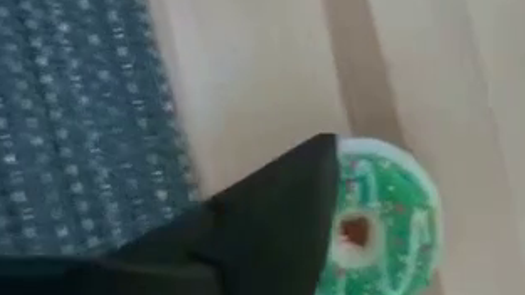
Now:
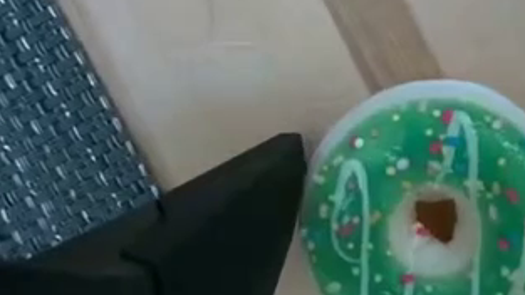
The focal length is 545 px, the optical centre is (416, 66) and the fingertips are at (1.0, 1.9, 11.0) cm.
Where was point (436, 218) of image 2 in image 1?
[355, 231]
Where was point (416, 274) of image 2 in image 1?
[347, 267]
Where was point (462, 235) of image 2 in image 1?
[372, 239]
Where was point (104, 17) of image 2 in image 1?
[184, 43]
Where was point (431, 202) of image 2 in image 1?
[351, 221]
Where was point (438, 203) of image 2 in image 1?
[355, 221]
